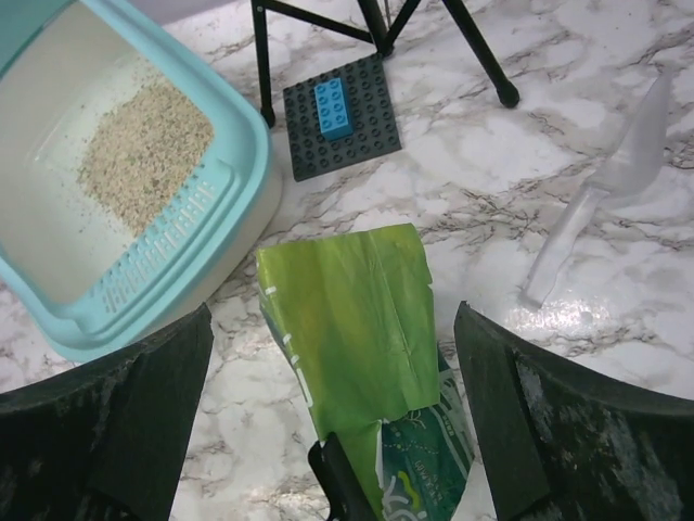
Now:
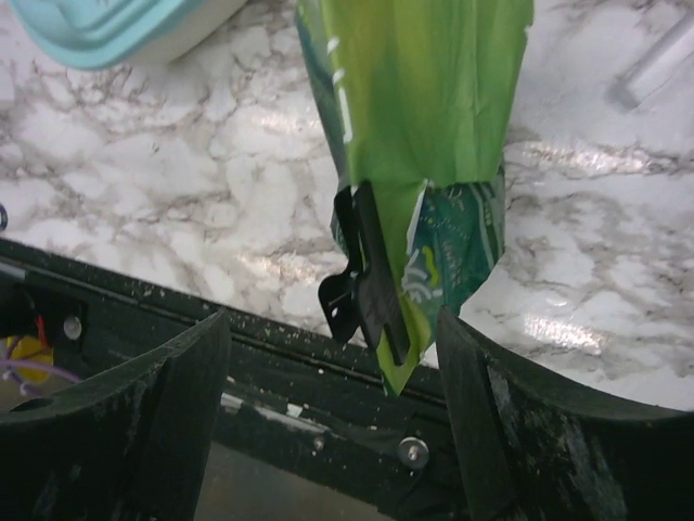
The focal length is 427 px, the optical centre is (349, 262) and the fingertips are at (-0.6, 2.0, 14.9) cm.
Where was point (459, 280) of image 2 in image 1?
[440, 496]
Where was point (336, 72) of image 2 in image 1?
[293, 356]
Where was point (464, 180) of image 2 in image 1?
[415, 408]
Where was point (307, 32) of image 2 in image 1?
[270, 318]
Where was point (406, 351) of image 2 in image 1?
out of view
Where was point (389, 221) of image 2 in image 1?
[359, 460]
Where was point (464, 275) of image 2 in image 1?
[443, 489]
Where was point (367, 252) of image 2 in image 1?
[343, 496]
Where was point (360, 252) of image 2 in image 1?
[338, 497]
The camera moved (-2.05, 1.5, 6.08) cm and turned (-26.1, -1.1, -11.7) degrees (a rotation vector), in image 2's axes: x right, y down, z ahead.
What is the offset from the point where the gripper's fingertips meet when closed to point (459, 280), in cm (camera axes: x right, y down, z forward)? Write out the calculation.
Match in image 1: (440, 496)
Lens distortion: small
Corrected for the turn = (440, 496) rotated by (26.1, 1.1, 11.7) degrees = (412, 295)
Shift in x = 412 - 459 = -47 px
Pixels from centre = 412 - 349 = 63 px
Depth = (focal length · move right - pixels from centre · move ahead) / shift = (427 · (-2.05) - 63 · 6.08) / (-47) = (-875.35 - 383.04) / (-47) = -1258.39 / (-47) = 26.8 cm
Right of the camera = (x - centre x) · depth / focal length = (459 - 349) · 26.8 / 427 = 6.9 cm
Down from the camera = (y - centre y) · depth / focal length = (280 - 262) · 26.8 / 427 = 1.1 cm
From the fingertips = (right, down, depth) - fingertips = (6.9, 1.1, 26.8) - (-0.6, 2.0, 14.9) = (7.5, -0.9, 11.9) cm
Would the fingertips close on that exact spot? no
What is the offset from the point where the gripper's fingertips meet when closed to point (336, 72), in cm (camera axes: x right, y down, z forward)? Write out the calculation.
Match in image 1: (293, 356)
Lens distortion: small
Corrected for the turn = (293, 356) rotated by (26.1, 1.1, 11.7) degrees = (303, 147)
Shift in y = 147 - 72 = 75 px
Pixels from centre = 147 - 262 = -115 px
Depth = (focal length · move down - pixels from centre · move ahead) / shift = (427 · 1.5 - (-115) · 6.08) / 75 = (640.5 - (-699.2)) / 75 = 1339.7 / 75 = 17.9 cm
Right of the camera = (x - centre x) · depth / focal length = (336 - 349) · 17.9 / 427 = -0.5 cm
Down from the camera = (y - centre y) · depth / focal length = (72 - 262) · 17.9 / 427 = -8.0 cm
From the fingertips = (right, down, depth) - fingertips = (-0.5, -8.0, 17.9) - (-0.6, 2.0, 14.9) = (0.1, -10.0, 3.0) cm
Would the fingertips close on that exact spot? no
